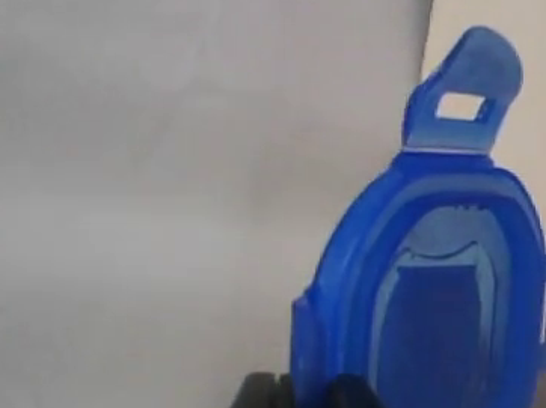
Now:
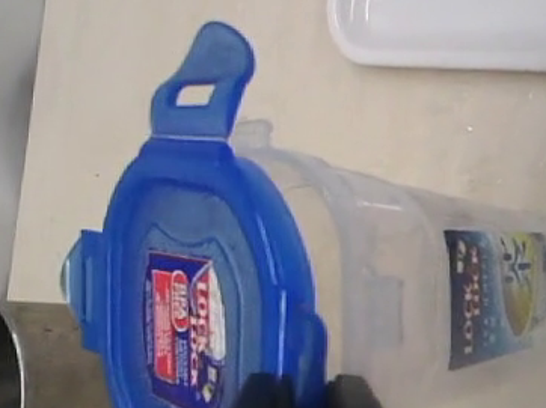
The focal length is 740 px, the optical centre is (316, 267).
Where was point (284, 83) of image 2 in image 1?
out of view
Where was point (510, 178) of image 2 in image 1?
out of view
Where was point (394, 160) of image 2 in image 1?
out of view
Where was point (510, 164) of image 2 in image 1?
out of view
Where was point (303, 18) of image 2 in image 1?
out of view
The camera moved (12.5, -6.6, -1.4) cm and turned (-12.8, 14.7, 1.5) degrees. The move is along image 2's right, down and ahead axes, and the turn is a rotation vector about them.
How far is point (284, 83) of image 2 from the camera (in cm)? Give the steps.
Match in image 1: out of view, so can't triangulate
Depth by eye ≈ 39.1 cm
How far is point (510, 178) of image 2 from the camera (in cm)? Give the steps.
Match in image 1: out of view, so can't triangulate
Depth by eye ≈ 30.9 cm
